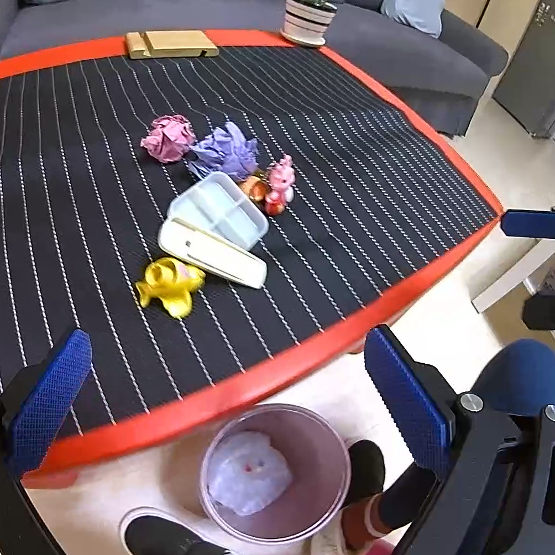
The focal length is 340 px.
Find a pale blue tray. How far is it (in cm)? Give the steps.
Pixel: (219, 209)
Edges: (185, 190), (268, 225)
Size in pixels = sqrt((268 - 185)**2 + (225 - 190)**2) = 90 px
True size ~ 6.5 cm
Distance from the camera = focal length * true size / size in pixels = 340 * 6.5 / 90 = 24.6 cm
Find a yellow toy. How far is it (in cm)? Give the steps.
Pixel: (169, 287)
Edges: (143, 277), (192, 296)
Size in pixels = sqrt((192 - 143)**2 + (296 - 277)**2) = 53 px
True size ~ 3.1 cm
Distance from the camera = focal length * true size / size in pixels = 340 * 3.1 / 53 = 19.9 cm
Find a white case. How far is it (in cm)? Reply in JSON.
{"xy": [213, 254], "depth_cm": 21.0}
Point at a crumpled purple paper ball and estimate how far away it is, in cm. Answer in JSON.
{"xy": [224, 150], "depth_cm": 26.1}
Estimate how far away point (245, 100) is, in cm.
37.6
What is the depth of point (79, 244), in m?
0.223
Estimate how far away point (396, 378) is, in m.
0.084
